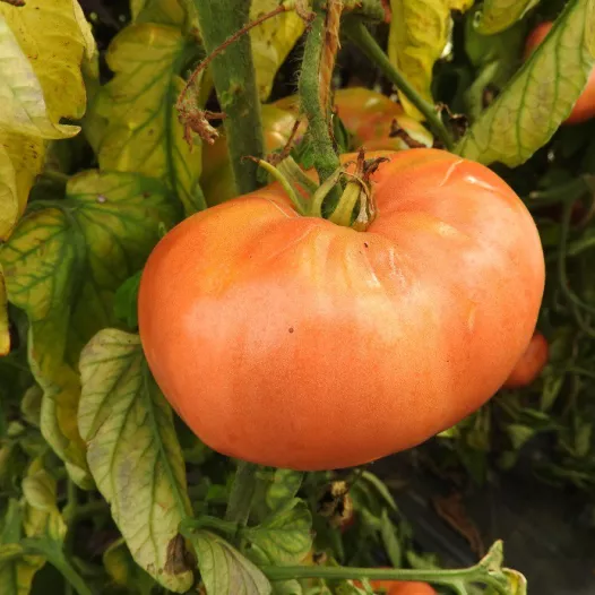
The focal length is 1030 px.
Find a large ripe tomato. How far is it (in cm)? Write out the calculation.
Location: (343, 316)
Opposite edges: (153, 370), (540, 261)
Span in the image = √((540 − 153)² + (370 − 261)²) = 402 px
Physical span ≈ 9.7 cm
Depth = focal length × physical span / span in the image = 1030 × 9.7 / 402 = 24.9 cm
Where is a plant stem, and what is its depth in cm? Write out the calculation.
Location: (396, 77)
Opposite edges: (346, 18), (453, 147)
Span in the image = √((453 − 346)² + (147 − 18)²) = 168 px
Physical span ≈ 5.2 cm
Depth = focal length × physical span / span in the image = 1030 × 5.2 / 168 = 31.9 cm
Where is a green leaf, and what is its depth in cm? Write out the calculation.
Location: (148, 112)
Opposite edges: (132, 26), (187, 214)
Span in the image = √((187 − 132)² + (214 − 26)²) = 196 px
Physical span ≈ 5.9 cm
Depth = focal length × physical span / span in the image = 1030 × 5.9 / 196 = 31.0 cm
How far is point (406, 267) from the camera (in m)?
0.250
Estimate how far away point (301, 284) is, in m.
0.243
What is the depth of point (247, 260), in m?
0.249
